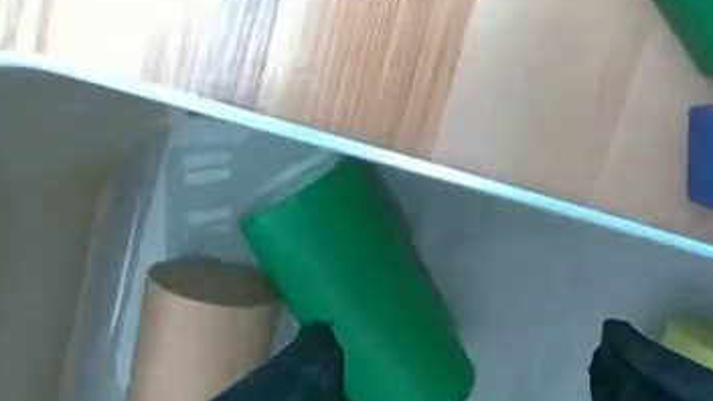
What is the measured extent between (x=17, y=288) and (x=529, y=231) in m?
0.116

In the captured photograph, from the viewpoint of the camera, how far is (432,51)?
0.522 feet

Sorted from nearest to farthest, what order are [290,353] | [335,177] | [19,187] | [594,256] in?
[290,353]
[19,187]
[335,177]
[594,256]

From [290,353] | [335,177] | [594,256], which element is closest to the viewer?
[290,353]

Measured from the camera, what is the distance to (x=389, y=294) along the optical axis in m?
0.145

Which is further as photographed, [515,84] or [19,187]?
[515,84]

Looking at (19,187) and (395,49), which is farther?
(395,49)

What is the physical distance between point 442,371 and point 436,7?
0.086 meters

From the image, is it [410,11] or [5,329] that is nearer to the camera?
[5,329]

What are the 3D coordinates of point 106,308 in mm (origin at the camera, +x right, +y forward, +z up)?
(-62, 166, -27)

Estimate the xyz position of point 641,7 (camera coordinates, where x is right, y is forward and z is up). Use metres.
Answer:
(0.070, 0.158, 0.047)

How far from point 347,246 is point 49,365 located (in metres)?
0.077

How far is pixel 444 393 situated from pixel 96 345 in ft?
0.290

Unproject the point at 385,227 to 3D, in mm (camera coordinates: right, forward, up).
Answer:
(7, 149, -6)

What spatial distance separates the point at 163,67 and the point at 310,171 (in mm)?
41

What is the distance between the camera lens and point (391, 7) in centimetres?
15.7

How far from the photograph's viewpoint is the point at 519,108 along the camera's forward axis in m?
0.162

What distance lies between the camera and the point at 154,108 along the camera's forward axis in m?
0.153

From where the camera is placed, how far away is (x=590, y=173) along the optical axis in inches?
6.52

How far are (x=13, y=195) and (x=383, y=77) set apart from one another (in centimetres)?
8.3

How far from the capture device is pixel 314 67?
159 millimetres

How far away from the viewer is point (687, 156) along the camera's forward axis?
0.164m

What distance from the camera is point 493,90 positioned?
0.528 ft
